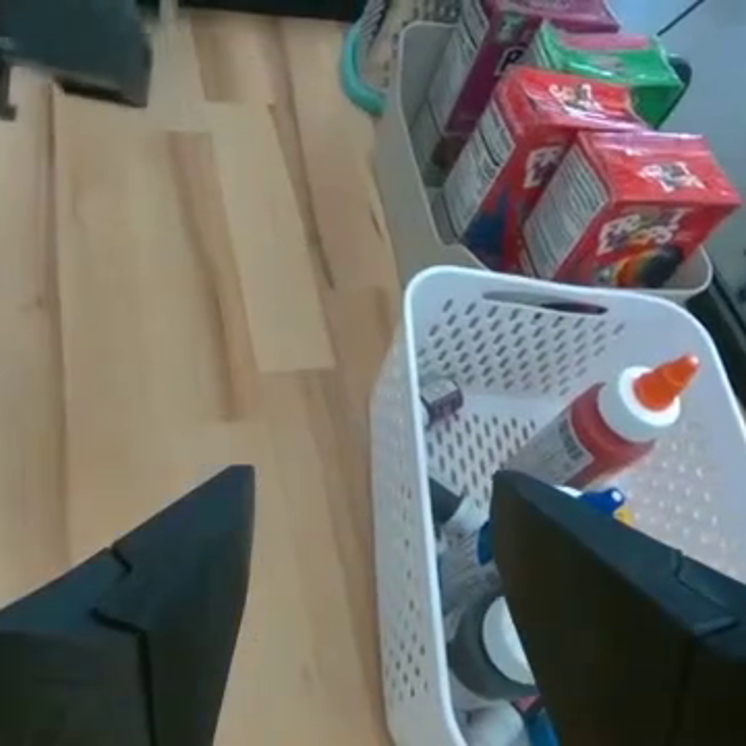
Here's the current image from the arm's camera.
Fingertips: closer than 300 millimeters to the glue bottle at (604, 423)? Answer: Yes
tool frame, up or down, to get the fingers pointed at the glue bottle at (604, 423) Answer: Down
